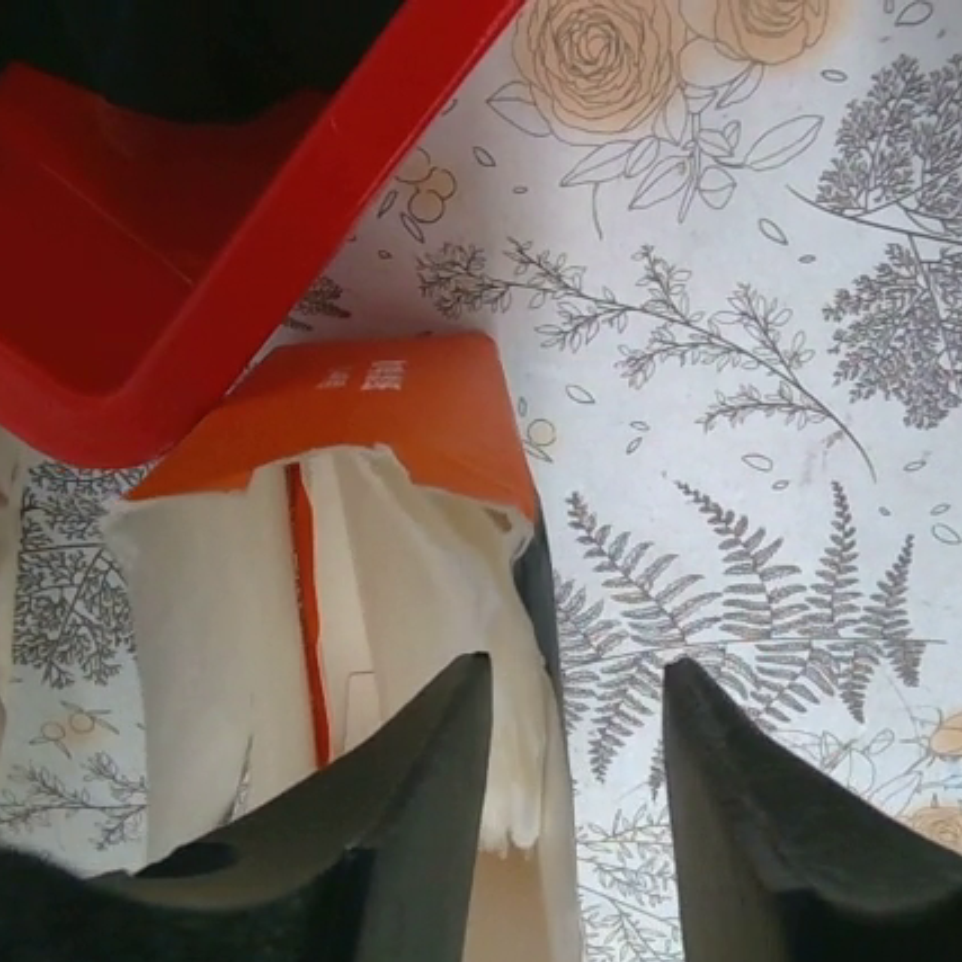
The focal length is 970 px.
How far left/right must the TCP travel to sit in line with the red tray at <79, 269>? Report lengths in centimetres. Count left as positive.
10
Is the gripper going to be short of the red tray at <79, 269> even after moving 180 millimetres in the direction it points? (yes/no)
No.
